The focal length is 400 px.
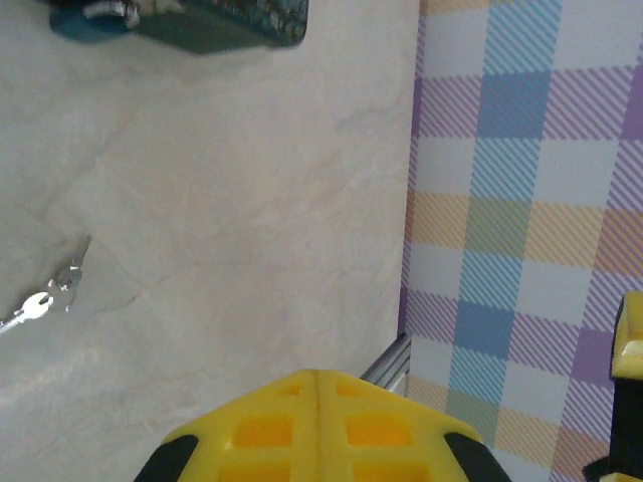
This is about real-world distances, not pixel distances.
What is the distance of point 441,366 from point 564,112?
0.452 metres

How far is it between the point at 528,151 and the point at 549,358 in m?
0.321

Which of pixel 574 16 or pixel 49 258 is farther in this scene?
pixel 574 16

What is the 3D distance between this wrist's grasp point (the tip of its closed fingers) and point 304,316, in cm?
31.5

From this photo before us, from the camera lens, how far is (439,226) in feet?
2.143

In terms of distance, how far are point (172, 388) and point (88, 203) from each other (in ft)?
0.463

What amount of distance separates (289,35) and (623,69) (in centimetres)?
49.2

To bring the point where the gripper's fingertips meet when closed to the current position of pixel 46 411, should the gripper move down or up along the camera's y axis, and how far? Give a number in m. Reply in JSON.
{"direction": "down", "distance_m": 0.054}

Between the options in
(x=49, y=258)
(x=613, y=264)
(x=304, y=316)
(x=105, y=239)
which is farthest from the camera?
(x=613, y=264)

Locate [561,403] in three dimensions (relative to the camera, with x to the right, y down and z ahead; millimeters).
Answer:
(385, 252, 612)

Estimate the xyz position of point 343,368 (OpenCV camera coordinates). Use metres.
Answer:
(0.035, 0.161, 0.503)

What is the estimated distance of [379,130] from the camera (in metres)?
0.479

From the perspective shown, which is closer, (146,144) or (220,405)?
(146,144)

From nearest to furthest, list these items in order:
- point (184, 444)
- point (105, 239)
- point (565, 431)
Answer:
1. point (184, 444)
2. point (105, 239)
3. point (565, 431)

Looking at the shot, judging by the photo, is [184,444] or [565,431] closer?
[184,444]

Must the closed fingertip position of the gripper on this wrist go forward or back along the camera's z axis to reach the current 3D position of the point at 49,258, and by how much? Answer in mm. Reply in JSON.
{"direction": "forward", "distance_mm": 102}

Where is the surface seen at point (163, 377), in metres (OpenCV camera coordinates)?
(-0.104, 0.092, 0.266)

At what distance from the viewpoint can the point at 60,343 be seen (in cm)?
20.6

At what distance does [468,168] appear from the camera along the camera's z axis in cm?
60.7

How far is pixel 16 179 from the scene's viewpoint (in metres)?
0.178

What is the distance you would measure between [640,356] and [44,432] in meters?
0.267

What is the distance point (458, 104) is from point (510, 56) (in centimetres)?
9.0

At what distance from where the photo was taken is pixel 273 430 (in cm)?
7.2

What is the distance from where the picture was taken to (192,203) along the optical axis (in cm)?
26.3

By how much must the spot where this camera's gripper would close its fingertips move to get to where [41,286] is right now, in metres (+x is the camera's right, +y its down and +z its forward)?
(-0.137, -0.013, 0.101)

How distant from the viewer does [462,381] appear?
0.695m

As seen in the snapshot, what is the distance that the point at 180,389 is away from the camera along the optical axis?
11.03 inches
